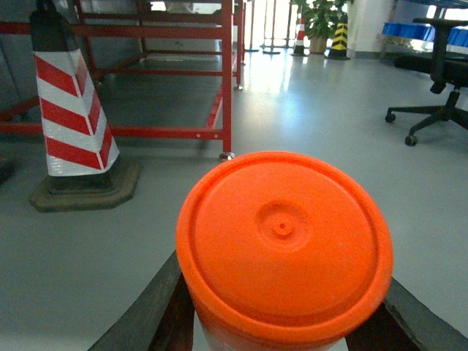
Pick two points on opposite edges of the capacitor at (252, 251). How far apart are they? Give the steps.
True size ~ 4.7 cm
Opposite edges: (175, 251), (392, 251)
Size in the image = 392 - 175 = 217 px
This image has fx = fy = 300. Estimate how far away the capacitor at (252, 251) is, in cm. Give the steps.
Depth = focal length * true size / size in the image = 300 * 4.7 / 217 = 6.5 cm
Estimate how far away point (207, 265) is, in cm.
6.2
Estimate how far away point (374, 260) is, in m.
0.06
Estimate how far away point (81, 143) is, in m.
1.03
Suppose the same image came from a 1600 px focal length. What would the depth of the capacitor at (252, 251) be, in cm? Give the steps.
Depth = focal length * true size / size in the image = 1600 * 4.7 / 217 = 34.7 cm
